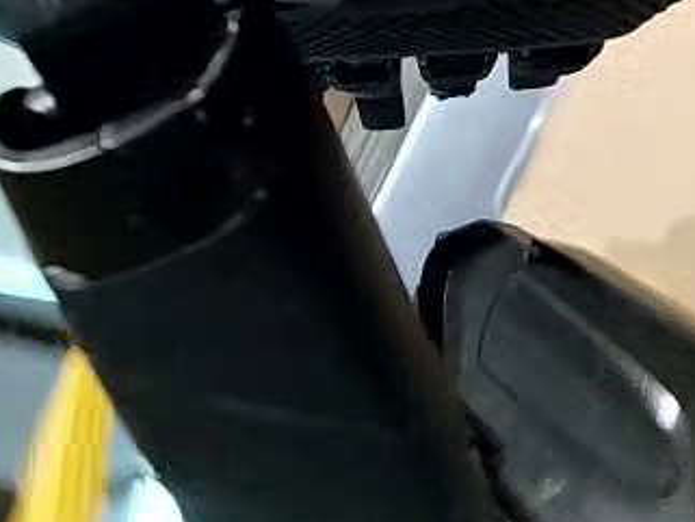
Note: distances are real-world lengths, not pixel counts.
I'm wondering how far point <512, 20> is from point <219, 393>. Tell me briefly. Close to 2.0 inches.
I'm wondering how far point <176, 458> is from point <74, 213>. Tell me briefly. Close to 1.2 inches.
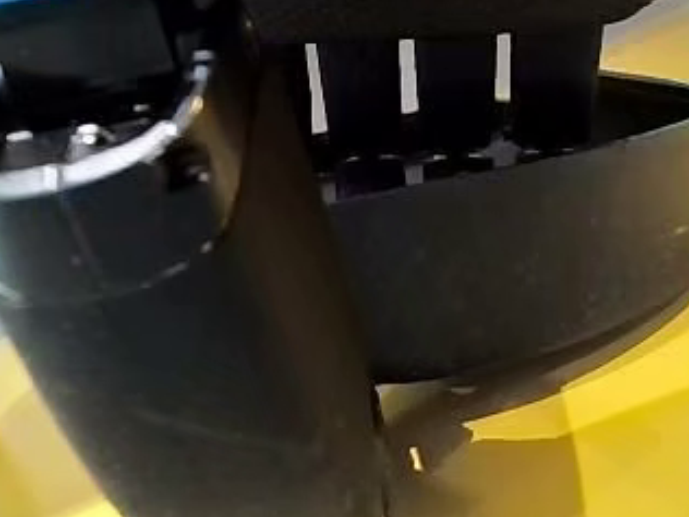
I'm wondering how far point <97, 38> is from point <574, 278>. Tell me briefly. Close to 2.7 inches.
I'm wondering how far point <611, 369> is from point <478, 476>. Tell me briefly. Close to 1.2 inches.
